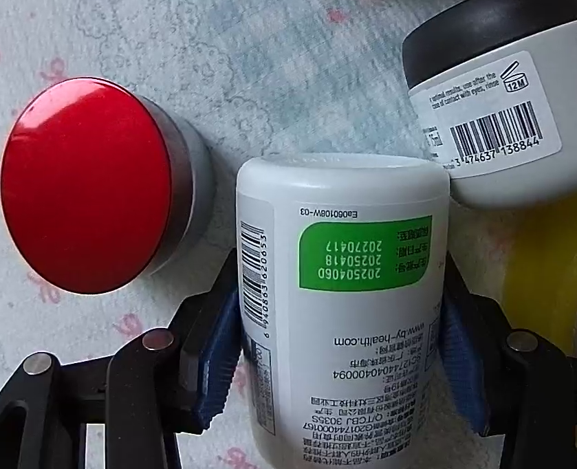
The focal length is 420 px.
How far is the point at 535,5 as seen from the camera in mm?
62

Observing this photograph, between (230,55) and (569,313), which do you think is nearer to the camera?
(569,313)

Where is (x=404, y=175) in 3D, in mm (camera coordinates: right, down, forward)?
(21, -11, 76)

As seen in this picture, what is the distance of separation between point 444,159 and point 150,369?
7.4 cm

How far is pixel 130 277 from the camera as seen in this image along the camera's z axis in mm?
95

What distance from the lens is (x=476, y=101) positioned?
0.074 meters

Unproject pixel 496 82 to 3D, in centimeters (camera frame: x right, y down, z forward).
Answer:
(3.9, -2.8, 6.9)

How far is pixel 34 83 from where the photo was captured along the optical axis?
12.3 centimetres

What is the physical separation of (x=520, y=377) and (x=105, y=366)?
0.085m

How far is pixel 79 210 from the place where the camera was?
91mm

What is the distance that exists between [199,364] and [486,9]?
9.0cm

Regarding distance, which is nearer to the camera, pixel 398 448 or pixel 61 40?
pixel 398 448

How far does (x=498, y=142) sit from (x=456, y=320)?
4.0cm

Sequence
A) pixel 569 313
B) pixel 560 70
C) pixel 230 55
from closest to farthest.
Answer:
pixel 560 70
pixel 569 313
pixel 230 55

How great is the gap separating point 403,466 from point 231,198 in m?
0.089

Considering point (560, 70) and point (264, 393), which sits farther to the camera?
point (264, 393)

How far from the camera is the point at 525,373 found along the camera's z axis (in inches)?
2.72

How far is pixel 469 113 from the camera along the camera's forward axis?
7.6 centimetres

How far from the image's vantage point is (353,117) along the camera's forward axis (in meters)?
0.116

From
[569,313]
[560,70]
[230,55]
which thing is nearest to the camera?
[560,70]

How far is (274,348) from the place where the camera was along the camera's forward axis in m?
0.086

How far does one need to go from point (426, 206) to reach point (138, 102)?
0.216ft

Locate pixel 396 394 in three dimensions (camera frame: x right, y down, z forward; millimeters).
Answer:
(22, 36, 86)
